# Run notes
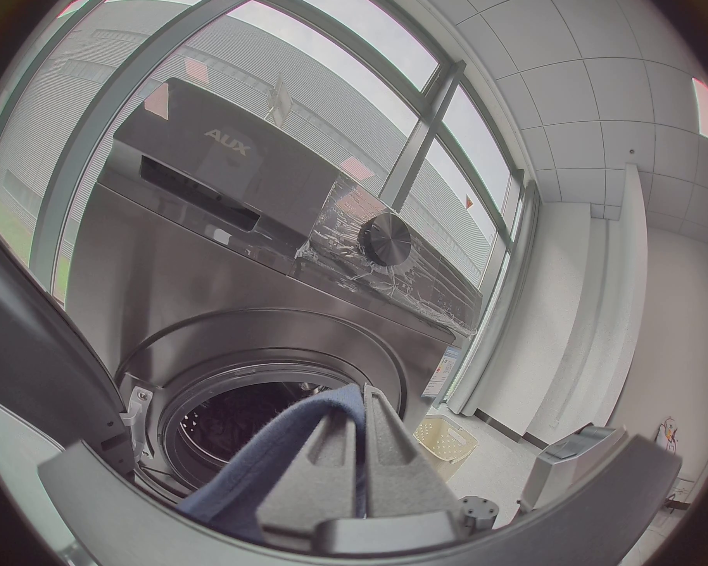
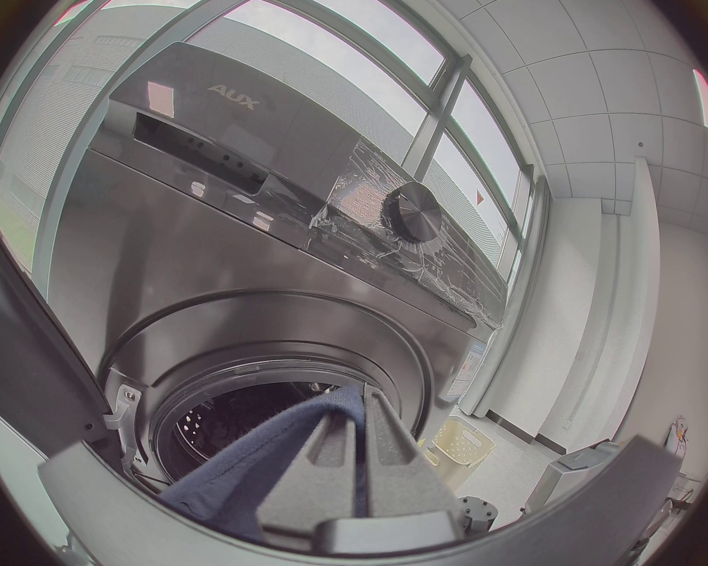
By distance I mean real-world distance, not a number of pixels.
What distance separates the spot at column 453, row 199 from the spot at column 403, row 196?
roughly 1.41 m
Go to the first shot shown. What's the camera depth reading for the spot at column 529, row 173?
roughly 1.76 m
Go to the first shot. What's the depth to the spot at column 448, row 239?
roughly 1.47 m
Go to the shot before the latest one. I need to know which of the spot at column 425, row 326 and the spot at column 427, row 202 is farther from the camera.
the spot at column 427, row 202
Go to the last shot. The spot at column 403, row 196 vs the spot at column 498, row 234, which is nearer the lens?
the spot at column 403, row 196
